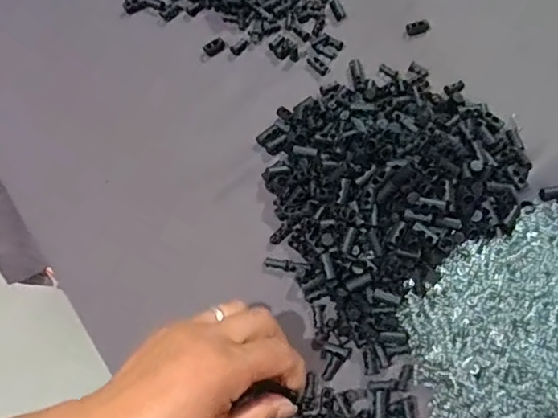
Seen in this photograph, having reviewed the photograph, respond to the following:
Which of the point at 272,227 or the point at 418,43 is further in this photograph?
the point at 418,43

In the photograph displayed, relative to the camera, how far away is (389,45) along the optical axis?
0.441 metres

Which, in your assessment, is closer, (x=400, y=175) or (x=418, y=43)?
(x=400, y=175)

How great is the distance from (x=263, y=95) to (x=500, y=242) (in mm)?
216

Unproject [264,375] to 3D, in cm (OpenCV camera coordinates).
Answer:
(-0.8, 9.2, 28.0)

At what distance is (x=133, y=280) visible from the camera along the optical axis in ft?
1.242

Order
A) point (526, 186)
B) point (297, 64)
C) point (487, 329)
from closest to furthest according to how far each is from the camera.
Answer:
point (487, 329) → point (526, 186) → point (297, 64)

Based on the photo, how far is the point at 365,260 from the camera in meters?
0.343

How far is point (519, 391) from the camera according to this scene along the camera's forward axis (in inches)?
12.19

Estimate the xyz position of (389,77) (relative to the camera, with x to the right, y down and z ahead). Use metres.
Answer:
(0.093, -0.110, 0.423)

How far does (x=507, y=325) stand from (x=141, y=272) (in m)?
0.257

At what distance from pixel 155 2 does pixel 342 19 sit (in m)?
0.172

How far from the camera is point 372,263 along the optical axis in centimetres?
34.1

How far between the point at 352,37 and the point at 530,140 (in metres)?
0.172

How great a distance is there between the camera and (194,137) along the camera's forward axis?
411 millimetres

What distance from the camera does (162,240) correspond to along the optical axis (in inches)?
15.34

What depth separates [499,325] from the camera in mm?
315

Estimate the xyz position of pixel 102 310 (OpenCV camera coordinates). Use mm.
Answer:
(-130, 75, 371)

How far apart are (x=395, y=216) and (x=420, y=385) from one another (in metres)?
0.111

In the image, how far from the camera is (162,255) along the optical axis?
386 millimetres

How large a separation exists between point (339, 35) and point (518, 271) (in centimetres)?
24.9

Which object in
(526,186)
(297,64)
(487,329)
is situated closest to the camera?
(487,329)

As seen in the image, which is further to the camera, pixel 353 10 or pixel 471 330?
pixel 353 10
